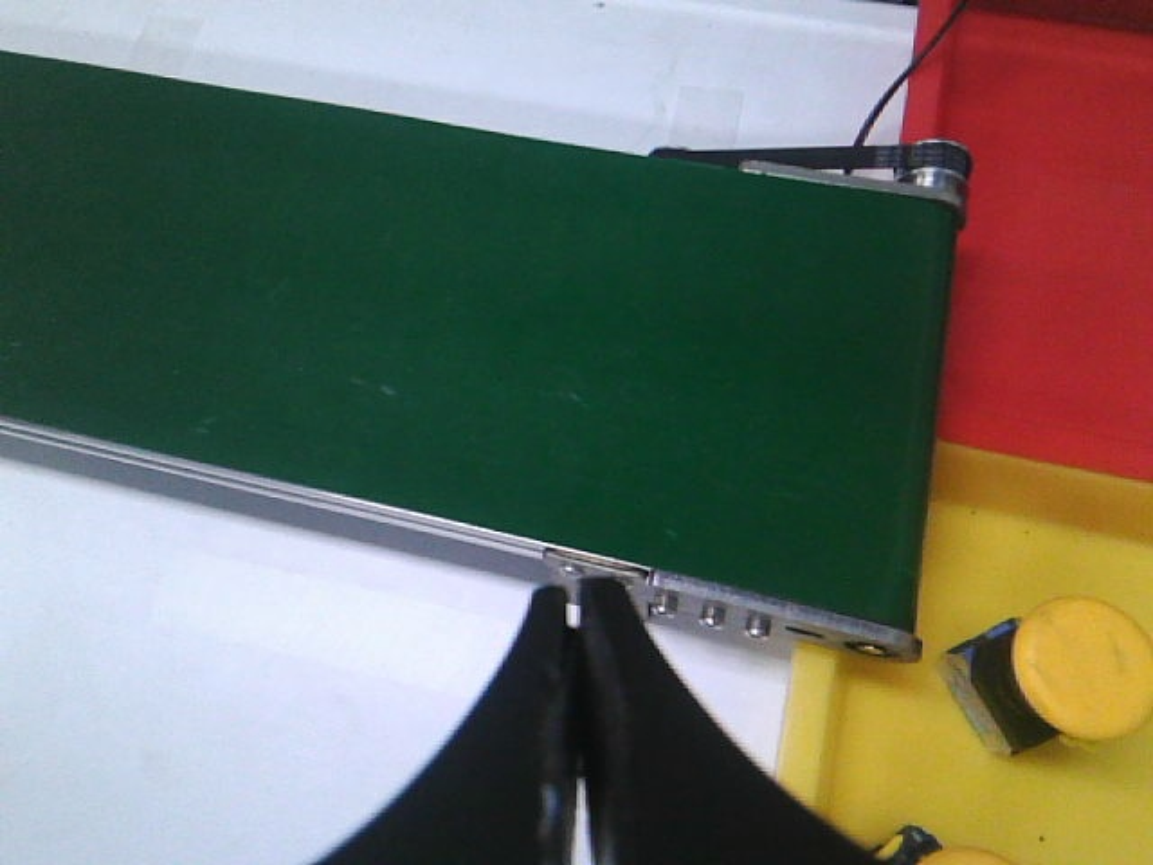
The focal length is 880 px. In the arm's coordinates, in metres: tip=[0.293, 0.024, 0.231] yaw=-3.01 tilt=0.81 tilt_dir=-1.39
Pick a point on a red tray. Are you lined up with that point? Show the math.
Red tray: at (1038, 81)
Where the gripper would land if it went straight down: (617, 758)
Error right in the picture ≈ 0.201 m
Error up in the picture ≈ 0.290 m
Picture right, in the arm's axes = (cos(yaw), sin(yaw)) = (cos(-3.01), sin(-3.01)) = (-0.991, -0.131)
Picture up, in the arm's axes = (-sin(yaw), cos(yaw)) = (0.131, -0.991)
Move = error right × picture right + error up × picture up = 0.201 × (-0.991, -0.131) + 0.290 × (0.131, -0.991) = (-0.161, -0.314) m
New position = tip + move = (0.293, 0.024) + (-0.161, -0.314) = (0.132, -0.290) m
Distance to move = √((-0.161)² + (-0.314)²) = 0.353 m
Lined up (within 0.02 m)? 0.353 ≥ 0.02, so no
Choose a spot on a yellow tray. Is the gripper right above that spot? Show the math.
Yellow tray: at (883, 752)
Where the gripper would land if it went straight down: (617, 758)
Error right in the picture ≈ 0.090 m
Error up in the picture ≈ 0.006 m
Picture right, in the arm's axes = (cos(yaw), sin(yaw)) = (cos(-3.01), sin(-3.01)) = (-0.991, -0.131)
Picture up, in the arm's axes = (-sin(yaw), cos(yaw)) = (0.131, -0.991)
Move = error right × picture right + error up × picture up = 0.090 × (-0.991, -0.131) + 0.006 × (0.131, -0.991) = (-0.088, -0.018) m
New position = tip + move = (0.293, 0.024) + (-0.088, -0.018) = (0.205, 0.006) m
Distance to move = √((-0.088)² + (-0.018)²) = 0.090 m
Lined up (within 0.02 m)? 0.090 ≥ 0.02, so no
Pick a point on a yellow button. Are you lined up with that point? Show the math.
Yellow button: at (1083, 656)
Where the gripper would land if it went straight down: (617, 758)
Error right in the picture ≈ 0.127 m
Error up in the picture ≈ 0.024 m
Picture right, in the arm's axes = (cos(yaw), sin(yaw)) = (cos(-3.01), sin(-3.01)) = (-0.991, -0.131)
Picture up, in the arm's axes = (-sin(yaw), cos(yaw)) = (0.131, -0.991)
Move = error right × picture right + error up × picture up = 0.127 × (-0.991, -0.131) + 0.024 × (0.131, -0.991) = (-0.123, -0.040) m
New position = tip + move = (0.293, 0.024) + (-0.123, -0.040) = (0.170, -0.016) m
Distance to move = √((-0.123)² + (-0.040)²) = 0.129 m
Lined up (within 0.02 m)? 0.129 ≥ 0.02, so no
